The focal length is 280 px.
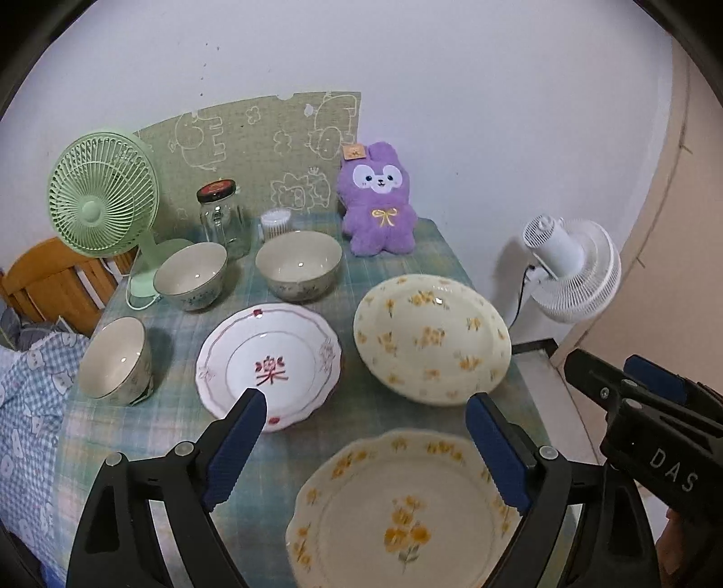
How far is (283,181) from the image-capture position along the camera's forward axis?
50.0 centimetres

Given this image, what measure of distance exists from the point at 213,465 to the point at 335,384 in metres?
0.218

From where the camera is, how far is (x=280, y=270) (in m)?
0.395

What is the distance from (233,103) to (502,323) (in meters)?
0.586

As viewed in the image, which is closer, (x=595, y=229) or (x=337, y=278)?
(x=337, y=278)

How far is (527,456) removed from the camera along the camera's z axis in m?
0.066

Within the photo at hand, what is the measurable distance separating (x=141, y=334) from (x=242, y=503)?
23.0cm

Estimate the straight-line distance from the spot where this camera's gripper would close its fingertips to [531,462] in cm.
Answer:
8.4

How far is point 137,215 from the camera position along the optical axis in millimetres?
282

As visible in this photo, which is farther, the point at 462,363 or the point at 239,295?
the point at 239,295

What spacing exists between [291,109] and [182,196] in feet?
0.963

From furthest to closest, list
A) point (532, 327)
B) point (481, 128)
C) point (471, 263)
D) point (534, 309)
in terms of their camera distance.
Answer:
1. point (532, 327)
2. point (534, 309)
3. point (471, 263)
4. point (481, 128)

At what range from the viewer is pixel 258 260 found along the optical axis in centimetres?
36.1

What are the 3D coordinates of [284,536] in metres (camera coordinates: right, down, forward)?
(-0.076, 0.209, 0.193)

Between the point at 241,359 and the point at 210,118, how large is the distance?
0.448 meters

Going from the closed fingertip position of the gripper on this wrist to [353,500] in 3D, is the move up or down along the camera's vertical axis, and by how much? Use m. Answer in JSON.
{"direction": "down", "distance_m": 0.142}

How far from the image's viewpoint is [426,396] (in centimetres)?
27.5

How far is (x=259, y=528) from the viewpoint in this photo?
0.640 ft

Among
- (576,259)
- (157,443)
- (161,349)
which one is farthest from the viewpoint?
(576,259)

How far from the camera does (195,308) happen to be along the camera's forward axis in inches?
13.86

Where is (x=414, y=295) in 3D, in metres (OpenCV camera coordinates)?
(0.071, -0.028, 0.392)

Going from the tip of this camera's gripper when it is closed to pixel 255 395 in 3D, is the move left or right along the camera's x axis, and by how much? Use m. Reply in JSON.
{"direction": "left", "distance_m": 0.042}

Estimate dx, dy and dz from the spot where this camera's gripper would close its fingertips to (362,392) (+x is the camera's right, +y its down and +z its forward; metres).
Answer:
(-0.003, 0.053, 0.179)

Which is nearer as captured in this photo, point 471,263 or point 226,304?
point 226,304

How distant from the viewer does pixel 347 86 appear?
0.376 metres

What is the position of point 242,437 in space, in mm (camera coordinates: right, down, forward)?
(-42, 42, 83)

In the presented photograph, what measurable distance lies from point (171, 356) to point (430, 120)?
61.3cm
